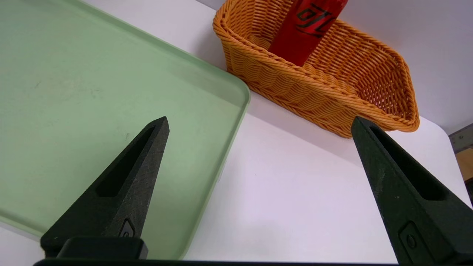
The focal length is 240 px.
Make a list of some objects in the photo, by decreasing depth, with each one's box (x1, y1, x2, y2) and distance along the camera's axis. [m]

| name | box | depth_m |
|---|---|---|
| brown wicker basket | [213, 0, 419, 138] | 0.432 |
| red can | [268, 0, 348, 66] | 0.285 |
| green tray | [0, 0, 250, 259] | 0.277 |

